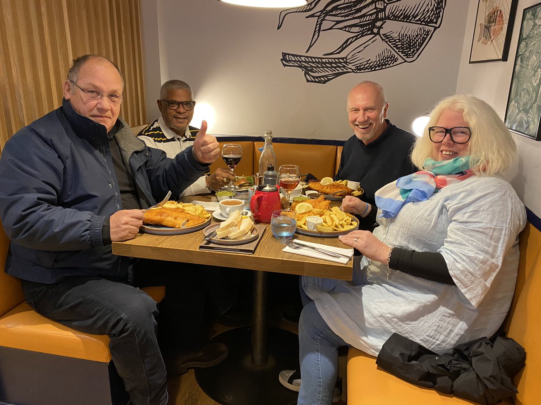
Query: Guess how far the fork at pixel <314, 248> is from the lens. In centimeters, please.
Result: About 158.7 centimeters.
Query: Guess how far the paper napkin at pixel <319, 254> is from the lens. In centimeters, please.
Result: About 154.9 centimeters.
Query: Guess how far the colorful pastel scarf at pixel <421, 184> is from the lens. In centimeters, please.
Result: About 170.5 centimeters.
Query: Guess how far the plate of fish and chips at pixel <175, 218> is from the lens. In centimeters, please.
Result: About 171.0 centimeters.
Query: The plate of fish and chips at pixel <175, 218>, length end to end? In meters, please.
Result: About 0.225 meters.
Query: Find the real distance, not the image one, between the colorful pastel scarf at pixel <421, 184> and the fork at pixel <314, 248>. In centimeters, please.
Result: About 43.1 centimeters.
